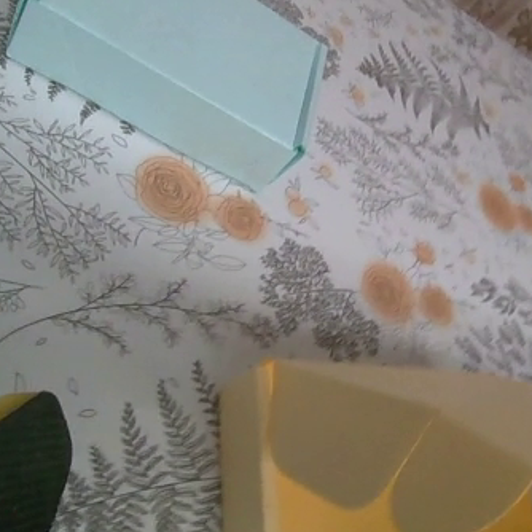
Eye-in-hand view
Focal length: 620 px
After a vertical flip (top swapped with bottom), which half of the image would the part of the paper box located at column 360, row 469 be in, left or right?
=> right
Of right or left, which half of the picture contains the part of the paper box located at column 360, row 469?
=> right
